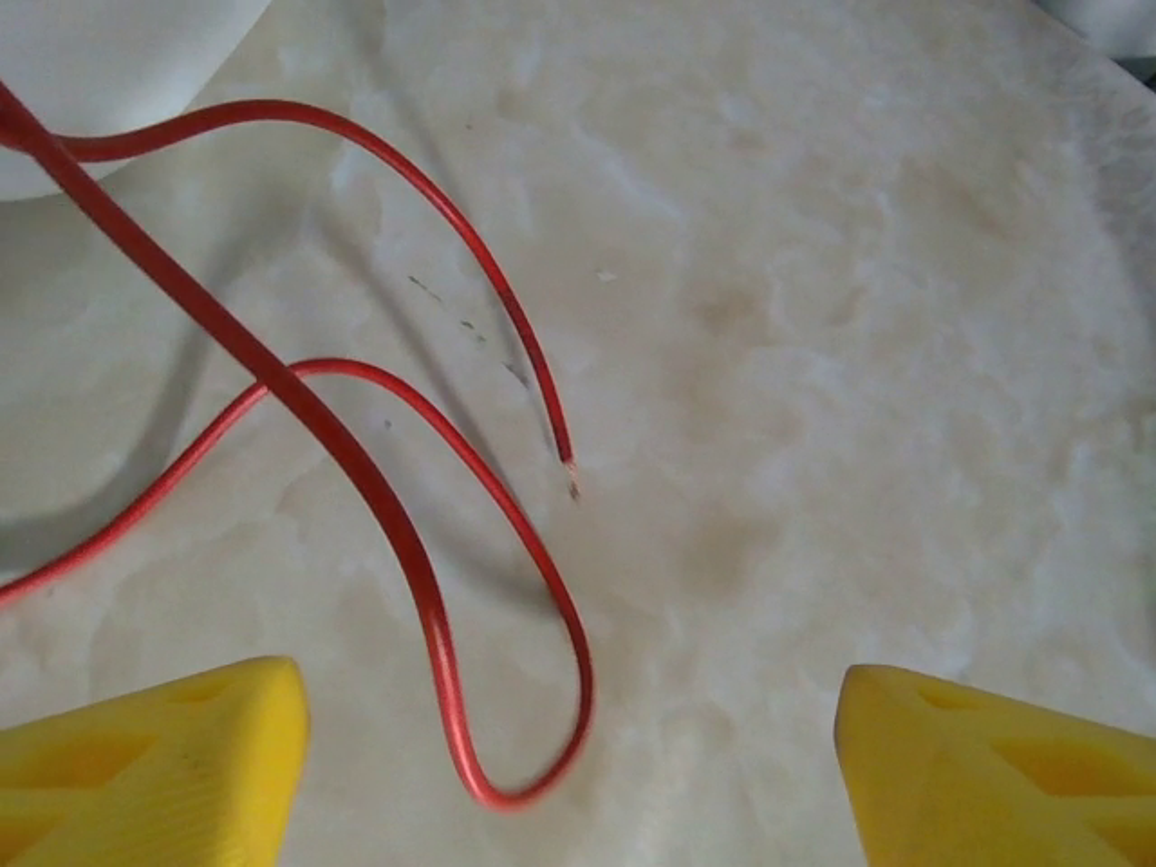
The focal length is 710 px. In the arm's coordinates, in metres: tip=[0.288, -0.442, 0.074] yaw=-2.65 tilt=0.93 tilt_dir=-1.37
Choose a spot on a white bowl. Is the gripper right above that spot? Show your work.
White bowl: at (102, 67)
Going straight down, the gripper lands at: (473, 718)
Gap right in the picture ≈ -0.096 m
Gap up in the picture ≈ 0.133 m
Picture right, in the arm's axes = (cos(yaw), sin(yaw)) = (cos(-2.65), sin(-2.65)) = (-0.882, -0.472)
Picture up, in the arm's axes = (-sin(yaw), cos(yaw)) = (0.472, -0.882)
Move = gap right × picture right + gap up × picture up = -0.096 × (-0.882, -0.472) + 0.133 × (0.472, -0.882) = (0.147, -0.072) m
Goal = tip + move = (0.288, -0.442) + (0.147, -0.072) = (0.435, -0.514) m
Length of the move = √(0.147² + (-0.072)²) = 0.164 m
Lined up (within 0.02 m)? 0.164 ≥ 0.02, so no
